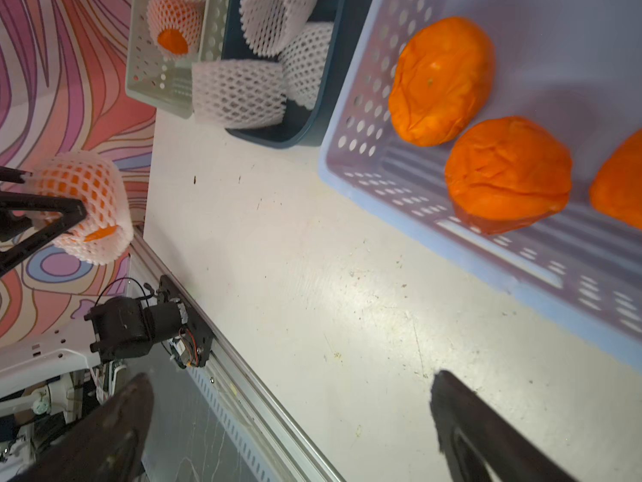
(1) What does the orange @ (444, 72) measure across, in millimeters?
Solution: Around 64mm, I'd say.
